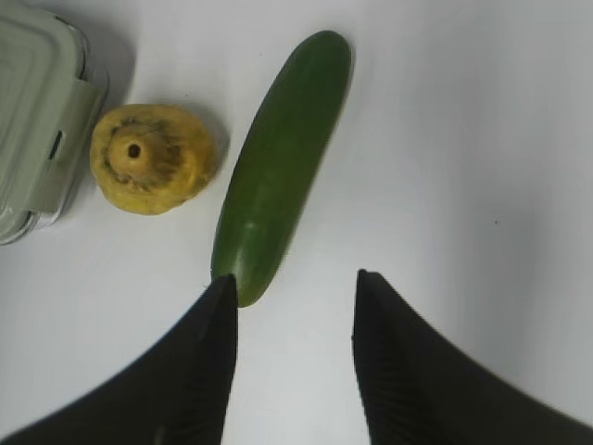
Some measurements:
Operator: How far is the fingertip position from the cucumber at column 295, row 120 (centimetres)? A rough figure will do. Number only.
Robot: 17
